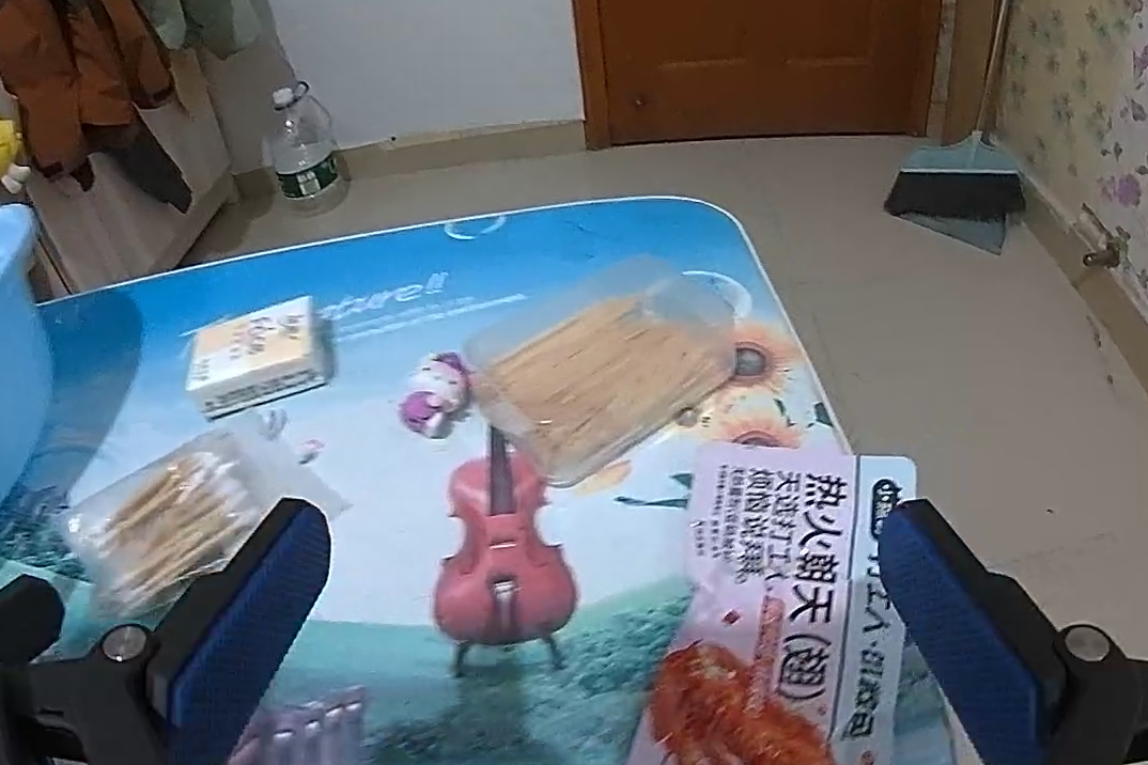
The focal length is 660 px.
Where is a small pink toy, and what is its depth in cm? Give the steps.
Pixel: (438, 399)
Edges: (410, 429), (461, 361)
Size in the image = √((461 − 410)² + (429 − 361)²) = 85 px
Physical size ≈ 3.4 cm
Distance from the camera = focal length × physical size / size in the image = 660 × 3.4 / 85 = 26.4 cm
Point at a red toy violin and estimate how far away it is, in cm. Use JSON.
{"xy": [509, 587], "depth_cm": 19.3}
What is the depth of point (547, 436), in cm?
23.0
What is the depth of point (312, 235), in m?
1.469
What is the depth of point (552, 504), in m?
0.217
